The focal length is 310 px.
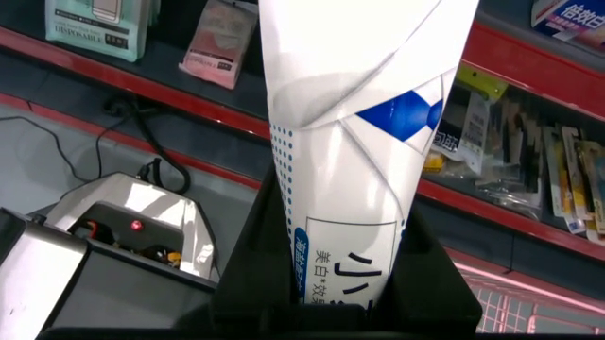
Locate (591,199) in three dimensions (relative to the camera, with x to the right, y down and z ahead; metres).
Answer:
(0.704, 0.067, 0.739)

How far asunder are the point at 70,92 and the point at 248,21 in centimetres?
75.4

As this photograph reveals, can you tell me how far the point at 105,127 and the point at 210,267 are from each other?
61.1cm

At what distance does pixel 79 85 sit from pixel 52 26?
0.476 m

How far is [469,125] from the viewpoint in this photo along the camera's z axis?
64.0cm

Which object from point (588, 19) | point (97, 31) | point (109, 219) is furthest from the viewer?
point (109, 219)

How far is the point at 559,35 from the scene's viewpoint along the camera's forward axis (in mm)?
294

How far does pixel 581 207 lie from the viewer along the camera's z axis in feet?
2.408

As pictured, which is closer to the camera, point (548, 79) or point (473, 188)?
point (548, 79)

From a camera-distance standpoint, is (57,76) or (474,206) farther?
(57,76)

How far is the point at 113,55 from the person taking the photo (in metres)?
0.665

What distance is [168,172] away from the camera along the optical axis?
3.623ft

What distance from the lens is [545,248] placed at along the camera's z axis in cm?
118.2

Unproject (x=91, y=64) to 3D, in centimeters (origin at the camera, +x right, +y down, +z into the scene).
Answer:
(-45.6, -23.4, 66.6)

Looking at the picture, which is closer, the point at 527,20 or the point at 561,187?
the point at 527,20

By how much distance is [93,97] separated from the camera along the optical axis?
1046 mm

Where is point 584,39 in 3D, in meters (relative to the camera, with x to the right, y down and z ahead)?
(0.273, -0.128, 0.293)

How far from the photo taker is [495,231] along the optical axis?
117.8cm

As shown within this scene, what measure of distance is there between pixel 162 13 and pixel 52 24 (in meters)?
0.218

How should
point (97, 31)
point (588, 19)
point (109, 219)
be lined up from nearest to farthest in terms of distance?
point (588, 19) < point (97, 31) < point (109, 219)

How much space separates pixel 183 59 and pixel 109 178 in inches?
17.40

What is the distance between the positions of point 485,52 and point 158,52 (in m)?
0.656

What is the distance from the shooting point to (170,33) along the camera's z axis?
708mm
